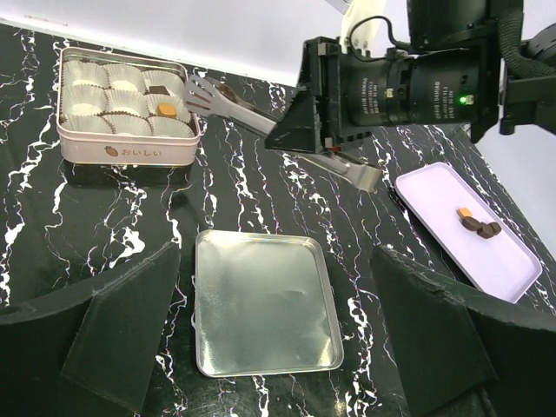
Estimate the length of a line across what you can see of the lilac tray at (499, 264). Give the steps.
Physical size ≈ 31.1 cm
Opposite edges: (412, 172), (525, 291)
Apparent size = sqrt((525 - 412)^2 + (291 - 172)^2) = 164 px
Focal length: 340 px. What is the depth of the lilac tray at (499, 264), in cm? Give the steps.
Distance from the camera = focal length * physical size / apparent size = 340 * 31.1 / 164 = 64.5 cm
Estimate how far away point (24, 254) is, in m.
0.368
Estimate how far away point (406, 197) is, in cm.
65.8
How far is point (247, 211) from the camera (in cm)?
51.5
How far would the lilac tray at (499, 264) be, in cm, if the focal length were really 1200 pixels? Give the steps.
Distance from the camera = focal length * physical size / apparent size = 1200 * 31.1 / 164 = 227.6 cm
